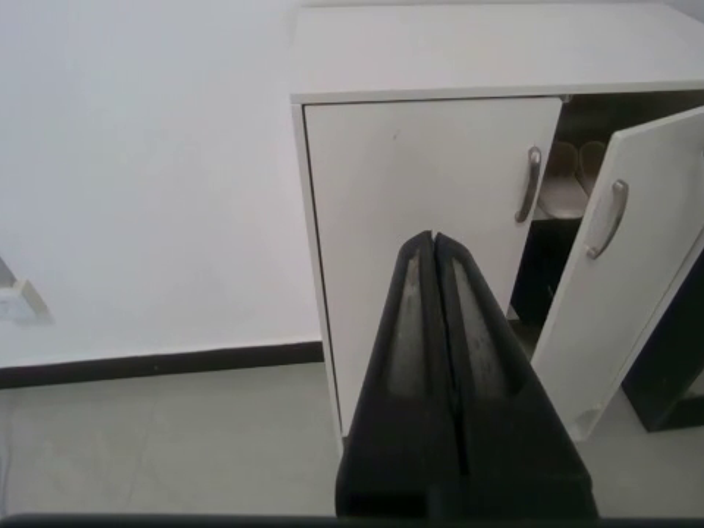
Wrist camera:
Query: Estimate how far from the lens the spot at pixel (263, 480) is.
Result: 0.987 metres
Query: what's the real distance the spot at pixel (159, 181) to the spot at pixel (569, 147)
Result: 0.658 metres
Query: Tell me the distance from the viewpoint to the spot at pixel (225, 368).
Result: 1.152 metres
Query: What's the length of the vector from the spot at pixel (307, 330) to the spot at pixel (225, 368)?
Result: 0.221 metres
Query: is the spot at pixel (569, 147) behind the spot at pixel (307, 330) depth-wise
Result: no
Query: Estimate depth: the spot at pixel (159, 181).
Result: 0.829 metres
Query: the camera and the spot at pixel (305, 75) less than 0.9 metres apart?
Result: yes
